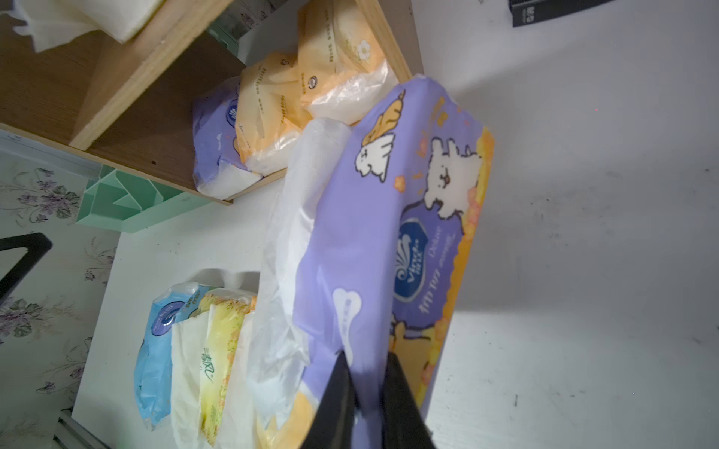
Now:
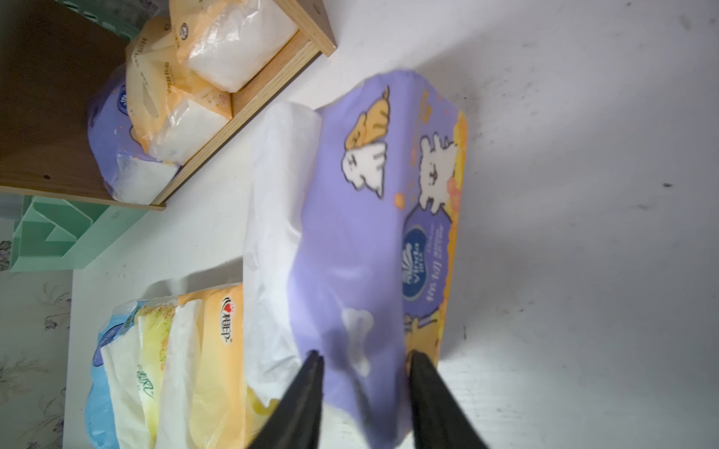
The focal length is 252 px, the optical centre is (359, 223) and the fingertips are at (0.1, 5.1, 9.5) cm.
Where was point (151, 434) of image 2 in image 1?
[201, 412]
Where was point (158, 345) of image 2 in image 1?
[228, 336]
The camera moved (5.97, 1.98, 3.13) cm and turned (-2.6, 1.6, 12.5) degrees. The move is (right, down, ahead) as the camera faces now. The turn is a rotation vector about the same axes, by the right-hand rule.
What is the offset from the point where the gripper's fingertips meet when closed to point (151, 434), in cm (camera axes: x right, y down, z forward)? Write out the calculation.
Same point in image 1: (201, 412)
Lens distortion: small
With the camera's turn undone = (201, 412) rotated by (2.6, -1.6, -12.5) degrees = (240, 427)
Disparity in x = 240 - 151 = 89 px
Pixels from centre = 240 - 359 = -119 px
Depth = (focal length * move right - pixels from centre * move ahead) / disparity = (252 * 5.97 - (-119) * 3.13) / 89 = (1504.44 - (-372.47)) / 89 = 1876.91 / 89 = 21.1 cm
Right of the camera ≈ -17.5 cm
Down from the camera ≈ 16.5 cm
From the fingertips = (right, down, depth) - fingertips = (-17.5, 16.5, 21.1) - (0.1, 5.1, 9.5) = (-17.6, 11.4, 11.6) cm
Between the fingers? no
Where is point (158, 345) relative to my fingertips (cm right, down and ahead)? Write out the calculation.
Same point in image 1: (228, 336)
Lens distortion: small
With the camera's turn undone = (228, 336) rotated by (2.6, -1.6, -12.5) degrees = (248, 350)
Disparity in x = 248 - 158 = 90 px
Pixels from centre = 248 - 359 = -111 px
Depth = (focal length * move right - pixels from centre * move ahead) / disparity = (252 * 5.97 - (-111) * 3.13) / 90 = (1504.44 - (-347.43)) / 90 = 1851.87 / 90 = 20.6 cm
Right of the camera ≈ -16.5 cm
Down from the camera ≈ 9.3 cm
From the fingertips = (right, down, depth) - fingertips = (-16.5, 9.3, 20.6) - (0.1, 5.1, 9.5) = (-16.6, 4.2, 11.1) cm
Between the fingers? no
